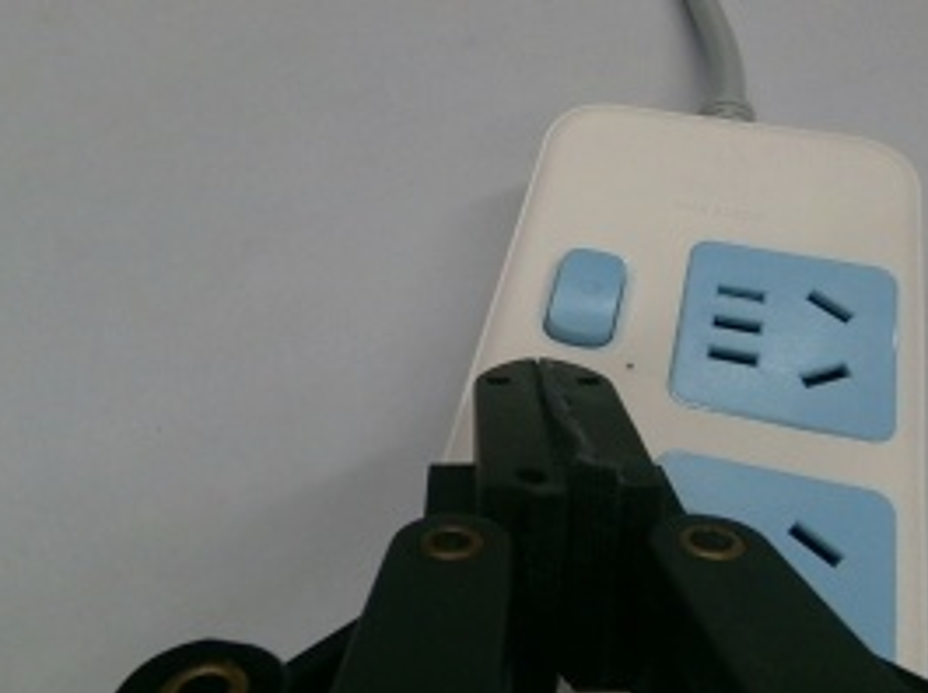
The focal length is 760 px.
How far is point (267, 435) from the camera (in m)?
0.15
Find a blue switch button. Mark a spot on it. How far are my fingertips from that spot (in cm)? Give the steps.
Where the fingertips would meet: at (551, 433), depth ~ 11.2 cm
Blue switch button: at (593, 271), depth ~ 12.9 cm
Ahead = object depth - fingertip depth = 12.9 - 11.2 = 1.7 cm
Right of the fingertips ~ 0.9 cm
Down from the fingertips ~ -2.7 cm
Straight-line distance = sqrt(ahead**2 + right**2 + down**2) = sqrt(1.7**2 + 0.9**2 + (-2.7)**2) = 3.3 cm
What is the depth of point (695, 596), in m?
0.07
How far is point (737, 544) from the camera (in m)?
0.07
